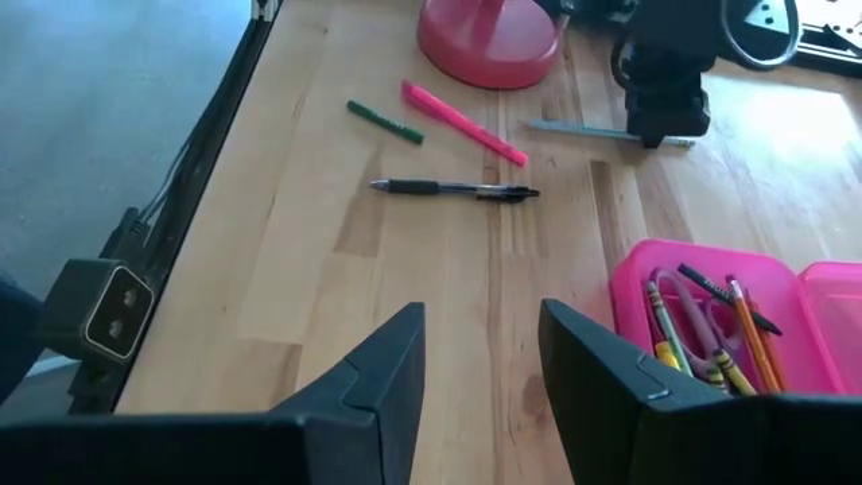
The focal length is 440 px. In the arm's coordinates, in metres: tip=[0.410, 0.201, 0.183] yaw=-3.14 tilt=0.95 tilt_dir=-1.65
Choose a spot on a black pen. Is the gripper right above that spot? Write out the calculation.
Black pen: at (455, 190)
Where the gripper would land: (420, 443)
Error right in the picture ~ 0.022 m
Error up in the picture ~ 0.188 m
Picture right, in the arm's axes = (cos(yaw), sin(yaw)) = (cos(-3.14), sin(-3.14)) = (-1.000, -0.002)
Picture up, in the arm's axes = (-sin(yaw), cos(yaw)) = (0.002, -1.000)
Move = error right * picture right + error up * picture up = 0.022 * (-1.000, -0.002) + 0.188 * (0.002, -1.000) = (-0.022, -0.188) m
Goal = tip + move = (0.410, 0.201) + (-0.022, -0.188) = (0.388, 0.013) m
Length of the move = sqrt((-0.022)**2 + (-0.188)**2) = 0.189 m
Lined up (within 0.02 m)? 0.189 >= 0.02, so no
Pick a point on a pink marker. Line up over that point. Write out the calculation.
Pink marker: at (462, 120)
Where the gripper would land: (420, 443)
Error right in the picture ~ 0.028 m
Error up in the picture ~ 0.265 m
Picture right, in the arm's axes = (cos(yaw), sin(yaw)) = (cos(-3.14), sin(-3.14)) = (-1.000, -0.002)
Picture up, in the arm's axes = (-sin(yaw), cos(yaw)) = (0.002, -1.000)
Move = error right * picture right + error up * picture up = 0.028 * (-1.000, -0.002) + 0.265 * (0.002, -1.000) = (-0.027, -0.265) m
Goal = tip + move = (0.410, 0.201) + (-0.027, -0.265) = (0.383, -0.064) m
Length of the move = sqrt((-0.027)**2 + (-0.265)**2) = 0.266 m
Lined up to begin with (within 0.02 m)? 0.266 >= 0.02, so no
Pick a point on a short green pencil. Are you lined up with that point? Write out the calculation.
Short green pencil: at (384, 121)
Where the gripper would land: (420, 443)
Error right in the picture ~ -0.041 m
Error up in the picture ~ 0.251 m
Picture right, in the arm's axes = (cos(yaw), sin(yaw)) = (cos(-3.14), sin(-3.14)) = (-1.000, -0.002)
Picture up, in the arm's axes = (-sin(yaw), cos(yaw)) = (0.002, -1.000)
Move = error right * picture right + error up * picture up = -0.041 * (-1.000, -0.002) + 0.251 * (0.002, -1.000) = (0.042, -0.251) m
Goal = tip + move = (0.410, 0.201) + (0.042, -0.251) = (0.452, -0.050) m
Length of the move = sqrt(0.042**2 + (-0.251)**2) = 0.254 m
Lined up (within 0.02 m)? 0.254 >= 0.02, so no
